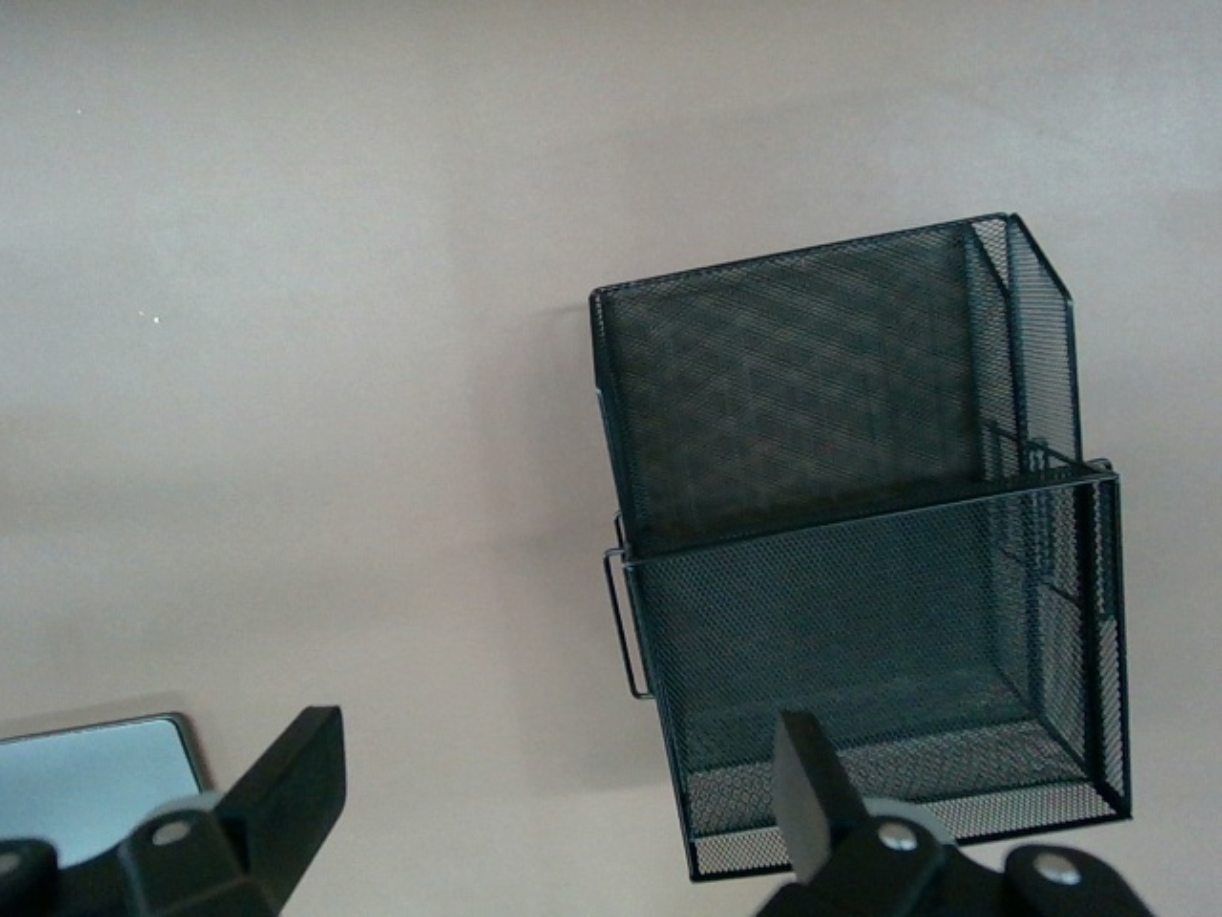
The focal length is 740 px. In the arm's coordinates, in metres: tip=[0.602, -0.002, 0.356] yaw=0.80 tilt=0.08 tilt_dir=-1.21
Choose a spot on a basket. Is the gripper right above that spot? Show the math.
Basket: at (875, 449)
Spot straight below the gripper: (613, 449)
Offset right in the image: about 0.182 m
Offset up in the image: about -0.001 m
Image right, in the arm's axes = (cos(yaw), sin(yaw)) = (cos(0.80), sin(0.80)) = (0.697, 0.717)
Image up, in the arm's axes = (-sin(yaw), cos(yaw)) = (-0.717, 0.697)
Move = offset right * image right + offset up * image up = 0.182 * (0.697, 0.717) + (-0.001) * (-0.717, 0.697) = (0.128, 0.130) m
New position = tip + move = (0.602, -0.002) + (0.128, 0.130) = (0.730, 0.128) m
Distance to move = sqrt(0.128^2 + 0.130^2) = 0.182 m
Lined up (within 0.02 m)? 0.182 >= 0.02, so no
